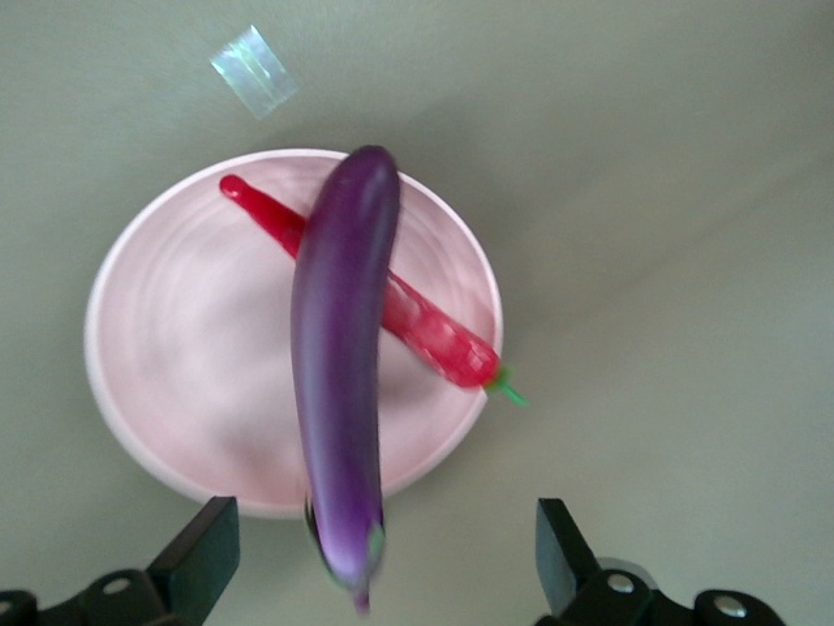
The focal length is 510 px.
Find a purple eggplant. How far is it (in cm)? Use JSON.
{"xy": [340, 279], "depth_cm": 21.2}
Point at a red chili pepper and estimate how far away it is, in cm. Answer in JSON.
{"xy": [459, 355], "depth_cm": 25.7}
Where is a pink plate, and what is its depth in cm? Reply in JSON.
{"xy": [186, 333], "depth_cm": 25.1}
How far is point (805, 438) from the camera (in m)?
0.406
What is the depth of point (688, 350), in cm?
34.3
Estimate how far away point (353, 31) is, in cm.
22.7
